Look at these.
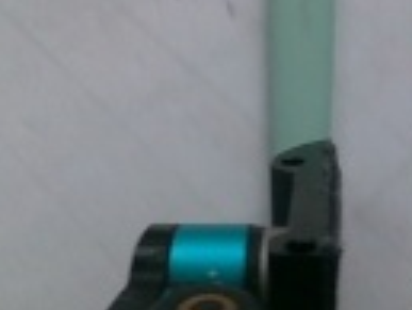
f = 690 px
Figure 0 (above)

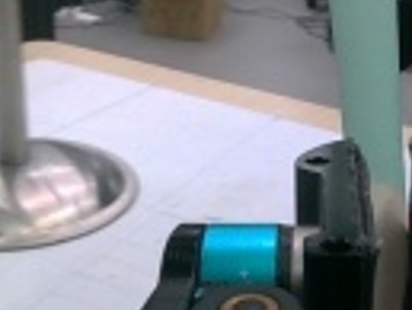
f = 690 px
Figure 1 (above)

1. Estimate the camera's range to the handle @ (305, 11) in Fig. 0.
around 157 millimetres
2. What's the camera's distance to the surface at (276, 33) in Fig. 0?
around 154 millimetres
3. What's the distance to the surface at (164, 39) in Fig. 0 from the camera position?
around 156 millimetres
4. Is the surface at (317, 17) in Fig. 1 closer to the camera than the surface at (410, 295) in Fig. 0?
no
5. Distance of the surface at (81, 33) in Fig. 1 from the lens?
around 3091 millimetres
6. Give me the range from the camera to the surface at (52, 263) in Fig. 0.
around 127 millimetres
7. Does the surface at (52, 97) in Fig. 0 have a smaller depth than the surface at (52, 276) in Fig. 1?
yes
